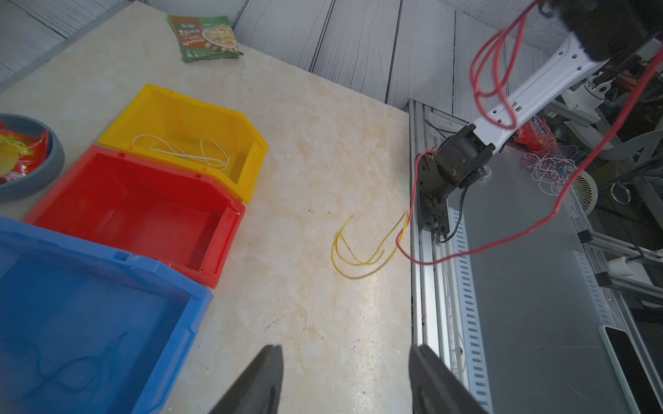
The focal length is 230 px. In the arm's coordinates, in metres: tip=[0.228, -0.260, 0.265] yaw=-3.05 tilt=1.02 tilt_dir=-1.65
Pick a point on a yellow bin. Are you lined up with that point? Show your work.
Yellow bin: pixel (166, 122)
Going straight down, the gripper lands at: (289, 360)
Gap right in the image: about -0.232 m
Gap up in the image: about 0.313 m
Image right, in the arm's axes = (cos(yaw), sin(yaw)) = (cos(-3.05), sin(-3.05)) = (-0.996, -0.091)
Image up, in the arm's axes = (-sin(yaw), cos(yaw)) = (0.091, -0.996)
Move = gap right * image right + gap up * image up = -0.232 * (-0.996, -0.091) + 0.313 * (0.091, -0.996) = (0.260, -0.291) m
New position = tip + move = (0.228, -0.260) + (0.260, -0.291) = (0.488, -0.551) m
Distance to move = sqrt(0.260^2 + (-0.291)^2) = 0.390 m
Lined up (within 0.02 m)? 0.390 >= 0.02, so no
